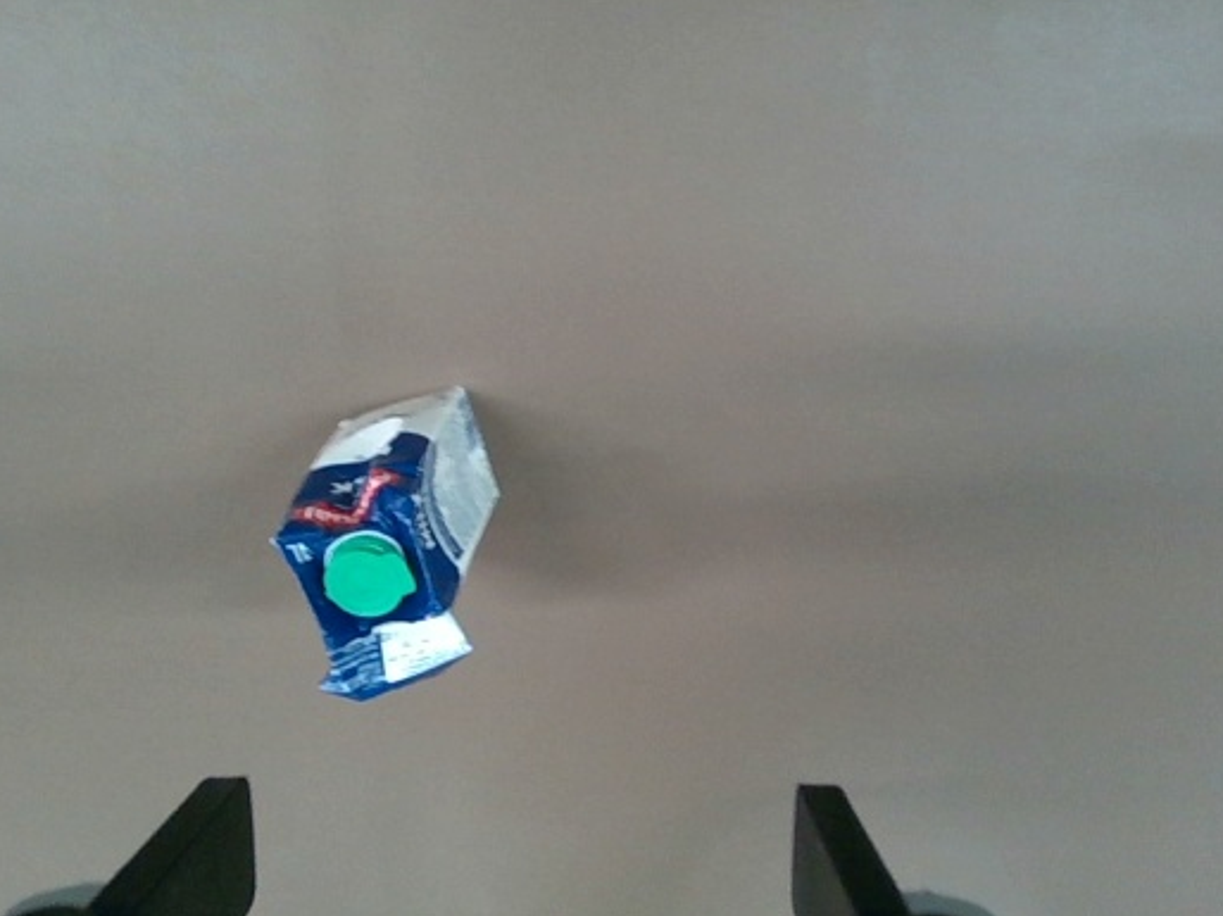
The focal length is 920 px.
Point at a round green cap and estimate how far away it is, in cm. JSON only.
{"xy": [367, 576], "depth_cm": 35.8}
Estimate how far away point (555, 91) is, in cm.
48.5
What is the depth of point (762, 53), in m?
0.484
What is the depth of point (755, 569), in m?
0.576
